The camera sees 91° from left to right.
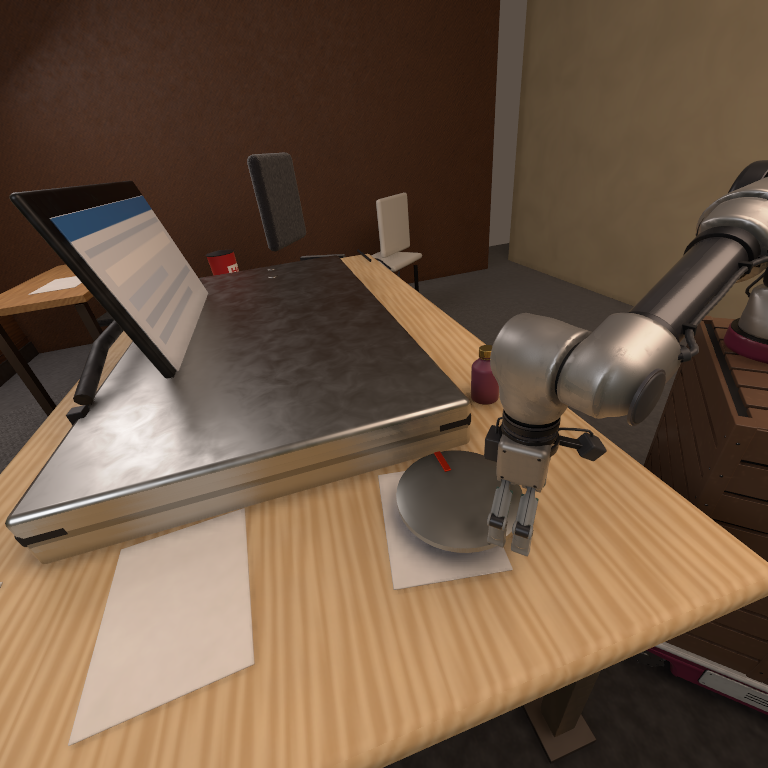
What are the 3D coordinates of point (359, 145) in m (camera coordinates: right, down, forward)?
(-0.229, -2.229, 3.502)

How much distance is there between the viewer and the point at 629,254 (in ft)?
10.099

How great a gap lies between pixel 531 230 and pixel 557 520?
429.2 centimetres

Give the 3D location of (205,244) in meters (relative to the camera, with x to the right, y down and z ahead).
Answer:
(-1.684, -1.316, 3.535)

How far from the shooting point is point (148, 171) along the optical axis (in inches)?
124.32

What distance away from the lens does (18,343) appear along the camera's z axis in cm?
336.8

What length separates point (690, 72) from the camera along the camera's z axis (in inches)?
93.38

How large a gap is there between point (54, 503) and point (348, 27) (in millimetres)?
3995

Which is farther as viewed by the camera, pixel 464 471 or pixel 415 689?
pixel 464 471

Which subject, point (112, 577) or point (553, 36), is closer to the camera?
point (112, 577)

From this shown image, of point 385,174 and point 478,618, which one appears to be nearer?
point 478,618

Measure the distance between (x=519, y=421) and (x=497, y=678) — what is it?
0.291 metres

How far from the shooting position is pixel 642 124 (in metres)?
2.734

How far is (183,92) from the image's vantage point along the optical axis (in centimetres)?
298.3

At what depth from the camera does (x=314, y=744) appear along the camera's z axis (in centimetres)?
39.1

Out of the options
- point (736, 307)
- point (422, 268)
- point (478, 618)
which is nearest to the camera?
point (478, 618)

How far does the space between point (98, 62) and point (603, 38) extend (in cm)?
380.3

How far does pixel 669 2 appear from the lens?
7.853 ft

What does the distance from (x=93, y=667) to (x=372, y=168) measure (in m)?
3.997

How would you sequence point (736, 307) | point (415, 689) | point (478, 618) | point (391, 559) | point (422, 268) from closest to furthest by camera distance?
point (415, 689)
point (478, 618)
point (391, 559)
point (736, 307)
point (422, 268)

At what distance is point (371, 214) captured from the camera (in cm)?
382.5

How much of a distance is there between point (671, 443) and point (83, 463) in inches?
52.76

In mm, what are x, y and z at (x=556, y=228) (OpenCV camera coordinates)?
(1749, -1577, 3798)
